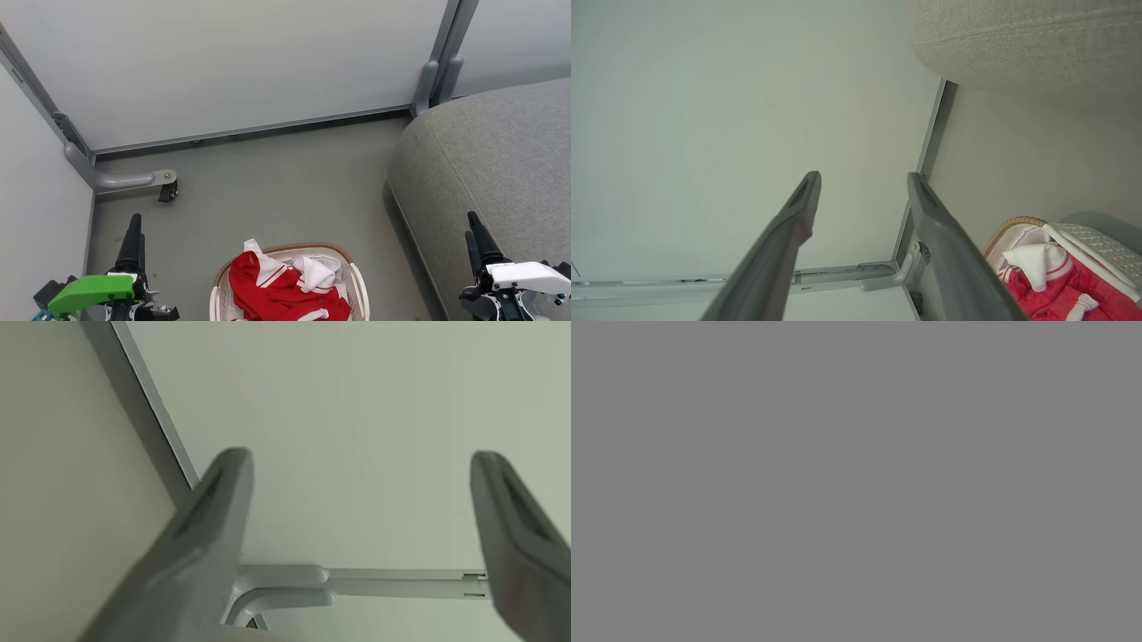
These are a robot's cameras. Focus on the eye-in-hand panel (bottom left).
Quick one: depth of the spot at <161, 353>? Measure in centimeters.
70.0 centimeters
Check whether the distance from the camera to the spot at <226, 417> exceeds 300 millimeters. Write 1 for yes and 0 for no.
1
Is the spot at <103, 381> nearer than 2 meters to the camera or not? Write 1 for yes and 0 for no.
1
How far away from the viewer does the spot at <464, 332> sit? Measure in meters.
0.579 meters
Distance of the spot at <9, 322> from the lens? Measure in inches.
24.4 inches
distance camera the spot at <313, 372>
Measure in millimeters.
666 millimeters
